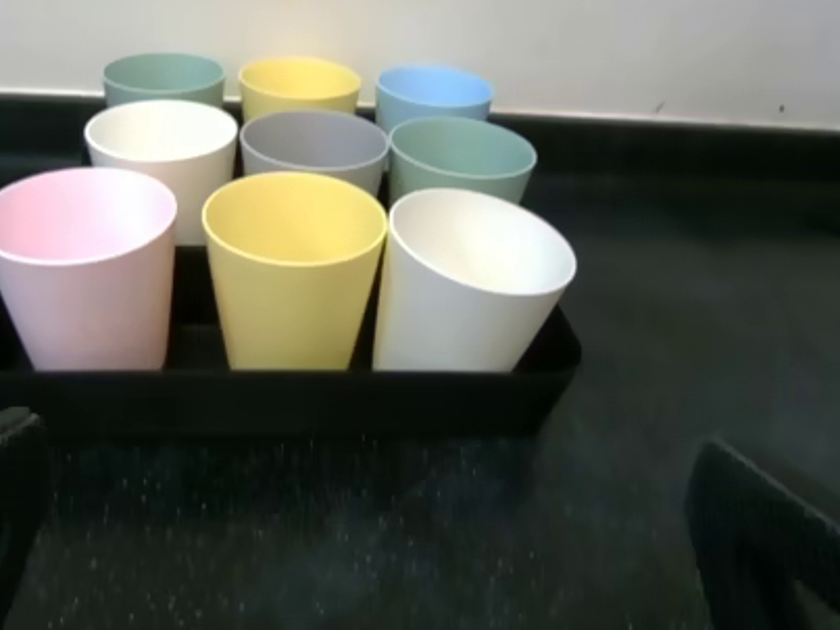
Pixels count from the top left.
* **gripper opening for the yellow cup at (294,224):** 6.3 cm
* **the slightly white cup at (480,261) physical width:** 6.5 cm
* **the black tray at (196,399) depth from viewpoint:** 26.6 cm
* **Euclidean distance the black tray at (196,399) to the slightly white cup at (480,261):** 13.7 cm
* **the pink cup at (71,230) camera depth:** 28.9 cm
